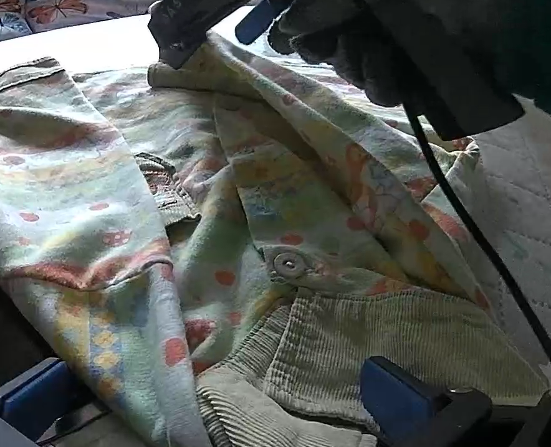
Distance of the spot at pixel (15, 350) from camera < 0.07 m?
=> No
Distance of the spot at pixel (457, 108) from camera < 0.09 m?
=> No
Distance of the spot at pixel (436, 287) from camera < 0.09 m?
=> No
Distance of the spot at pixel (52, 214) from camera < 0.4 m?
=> Yes
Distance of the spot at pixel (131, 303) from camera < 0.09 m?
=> No
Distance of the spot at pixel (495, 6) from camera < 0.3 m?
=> Yes
